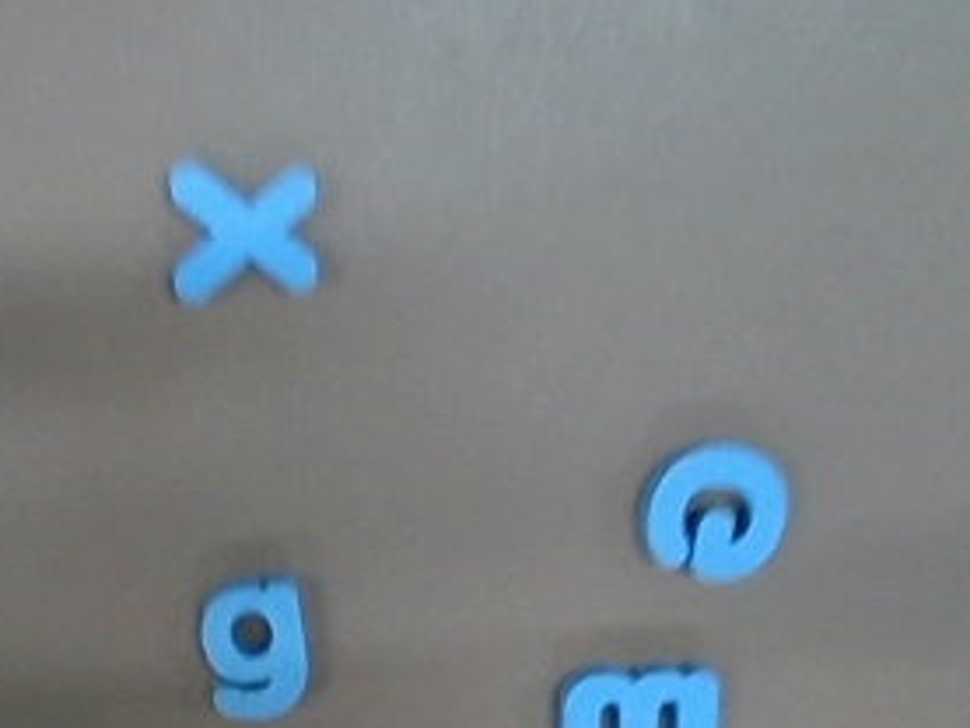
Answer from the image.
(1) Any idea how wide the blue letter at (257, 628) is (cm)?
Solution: Just about 2.4 cm.
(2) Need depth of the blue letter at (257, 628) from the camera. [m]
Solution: 0.321 m, roughly.
